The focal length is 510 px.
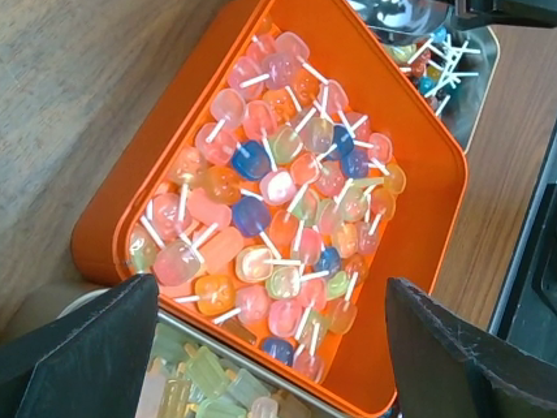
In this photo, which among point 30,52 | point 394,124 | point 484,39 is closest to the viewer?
point 30,52

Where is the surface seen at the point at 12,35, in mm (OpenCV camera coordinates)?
(-116, -76, 224)

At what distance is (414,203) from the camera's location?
1.179 ft

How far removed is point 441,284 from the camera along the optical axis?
0.416m

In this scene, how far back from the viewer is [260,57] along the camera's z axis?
0.963ft

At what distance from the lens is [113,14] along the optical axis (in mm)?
252

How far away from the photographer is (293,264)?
1.001 feet

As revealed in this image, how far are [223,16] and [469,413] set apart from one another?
25.1cm

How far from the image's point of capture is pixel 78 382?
0.095 metres

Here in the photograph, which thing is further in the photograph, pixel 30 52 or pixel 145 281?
pixel 30 52

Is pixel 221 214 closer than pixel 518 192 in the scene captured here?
Yes

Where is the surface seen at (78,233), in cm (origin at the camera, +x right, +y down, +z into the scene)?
(-8.9, 1.1, 22.9)

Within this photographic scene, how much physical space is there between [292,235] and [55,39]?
6.37 inches

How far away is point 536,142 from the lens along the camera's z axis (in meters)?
0.538

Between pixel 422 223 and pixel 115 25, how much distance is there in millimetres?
225

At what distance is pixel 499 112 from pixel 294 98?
0.274 metres

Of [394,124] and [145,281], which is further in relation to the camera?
[394,124]

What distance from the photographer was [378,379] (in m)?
0.291

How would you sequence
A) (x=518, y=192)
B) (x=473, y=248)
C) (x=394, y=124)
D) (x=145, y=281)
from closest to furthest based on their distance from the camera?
(x=145, y=281), (x=394, y=124), (x=473, y=248), (x=518, y=192)

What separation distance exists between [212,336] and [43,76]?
0.457 feet

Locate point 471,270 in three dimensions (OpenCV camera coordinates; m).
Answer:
(0.173, 0.055, 0.446)

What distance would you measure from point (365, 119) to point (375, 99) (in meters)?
0.016

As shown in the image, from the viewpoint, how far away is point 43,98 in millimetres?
231
